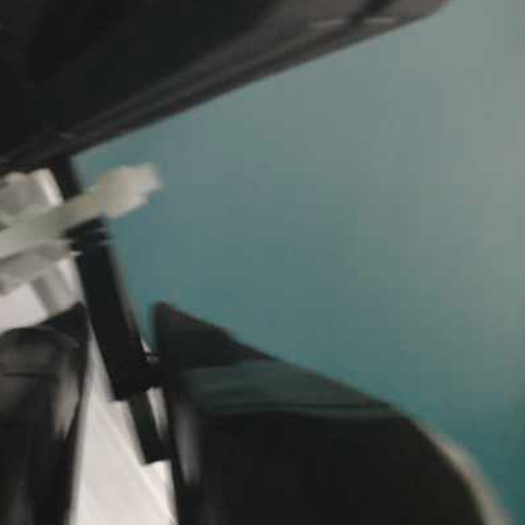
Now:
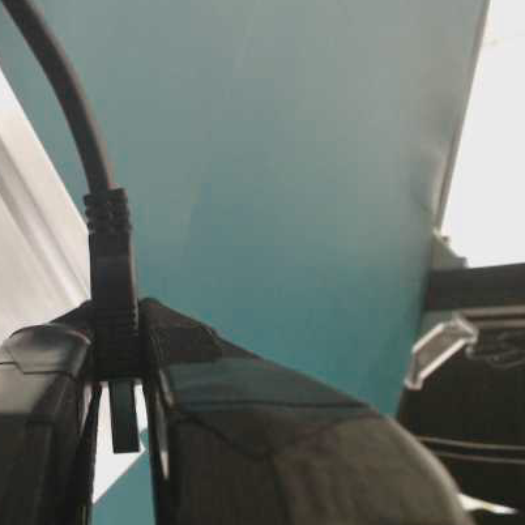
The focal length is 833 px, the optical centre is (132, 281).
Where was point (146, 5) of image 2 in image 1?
[263, 182]
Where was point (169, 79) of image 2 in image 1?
[288, 257]
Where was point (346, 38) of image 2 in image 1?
[471, 184]
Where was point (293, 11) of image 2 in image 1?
[415, 163]
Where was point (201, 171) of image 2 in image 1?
[325, 352]
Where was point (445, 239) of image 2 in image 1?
out of view
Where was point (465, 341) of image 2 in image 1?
out of view
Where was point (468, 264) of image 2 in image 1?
out of view
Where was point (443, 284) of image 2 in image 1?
out of view
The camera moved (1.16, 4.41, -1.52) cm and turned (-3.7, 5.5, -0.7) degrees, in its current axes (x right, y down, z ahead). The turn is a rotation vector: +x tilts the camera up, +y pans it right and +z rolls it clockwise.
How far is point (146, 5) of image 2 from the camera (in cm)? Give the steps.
In image 1: (263, 182)
Lens distortion: small
Without the rotation = (263, 182) rotated by (3.7, -5.5, 0.7) degrees = (184, 129)
Shift in y = 129 − 5 = 124 px
Pixels from centre = 129 − 281 = -152 px
Depth = (focal length × move down − pixels from centre × move ahead) ÷ shift = (833 × 4.41 − (-152) × (-1.52)) ÷ 124 = (3673.53 − 231.04) ÷ 124 = 3442.49 ÷ 124 = 27.8 cm
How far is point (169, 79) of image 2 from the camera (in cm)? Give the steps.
In image 1: (288, 257)
Lens distortion: small
Without the rotation = (288, 257) rotated by (3.7, -5.5, 0.7) degrees = (207, 205)
Shift in y = 205 − 79 = 126 px
Pixels from centre = 205 − 281 = -76 px
Depth = (focal length × move down − pixels from centre × move ahead) ÷ shift = (833 × 4.41 − (-76) × (-1.52)) ÷ 126 = (3673.53 − 115.52) ÷ 126 = 3558.01 ÷ 126 = 28.2 cm
